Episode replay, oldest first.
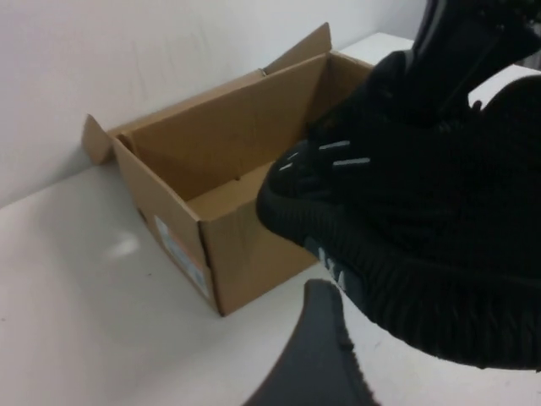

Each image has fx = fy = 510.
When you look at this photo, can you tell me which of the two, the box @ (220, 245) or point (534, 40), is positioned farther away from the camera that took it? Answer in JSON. {"value": "box @ (220, 245)"}
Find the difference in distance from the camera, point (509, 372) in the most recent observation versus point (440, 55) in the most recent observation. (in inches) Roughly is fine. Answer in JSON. {"value_in": 7}
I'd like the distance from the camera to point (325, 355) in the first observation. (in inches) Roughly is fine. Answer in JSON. {"value_in": 3}
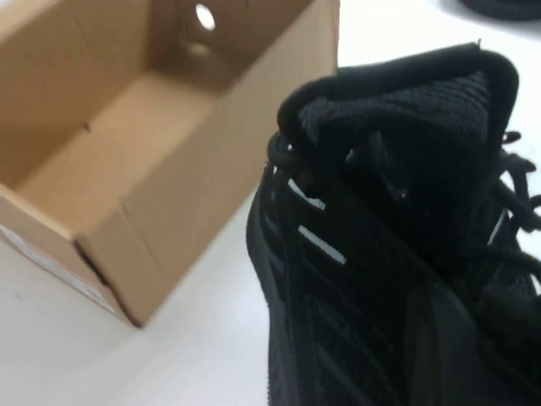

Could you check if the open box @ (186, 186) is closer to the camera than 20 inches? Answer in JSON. {"value": true}
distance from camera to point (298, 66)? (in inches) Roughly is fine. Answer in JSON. {"value_in": 17}
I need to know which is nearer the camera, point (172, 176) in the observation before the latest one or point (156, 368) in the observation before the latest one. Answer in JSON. {"value": "point (156, 368) in the observation before the latest one"}
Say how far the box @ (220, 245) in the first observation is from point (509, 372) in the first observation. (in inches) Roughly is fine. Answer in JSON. {"value_in": 10}
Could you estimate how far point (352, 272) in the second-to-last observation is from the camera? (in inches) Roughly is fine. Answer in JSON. {"value_in": 9}
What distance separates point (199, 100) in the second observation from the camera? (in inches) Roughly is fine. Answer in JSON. {"value_in": 22}
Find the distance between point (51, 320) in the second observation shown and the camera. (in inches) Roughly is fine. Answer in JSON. {"value_in": 16}
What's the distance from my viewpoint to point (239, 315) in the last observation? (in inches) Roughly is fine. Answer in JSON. {"value_in": 16}
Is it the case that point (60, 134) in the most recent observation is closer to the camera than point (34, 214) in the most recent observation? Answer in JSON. {"value": false}
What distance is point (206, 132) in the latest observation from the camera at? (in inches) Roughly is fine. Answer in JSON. {"value_in": 14}
